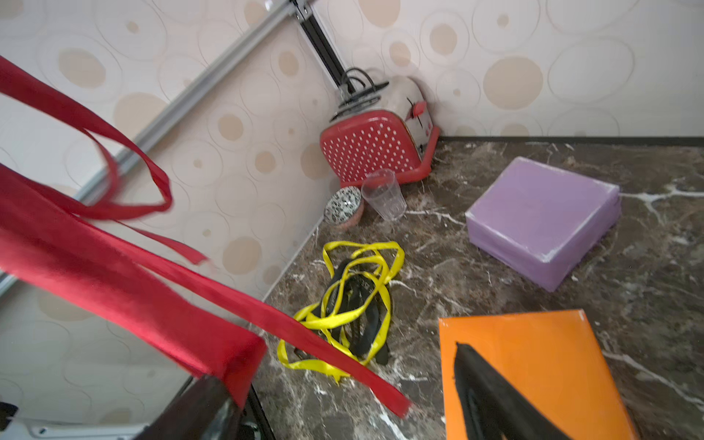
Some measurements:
lateral and vertical TCP move to the orange box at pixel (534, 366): Right: 17.0 cm, then down: 13.0 cm
the orange box distance along gripper axis: 8.7 cm
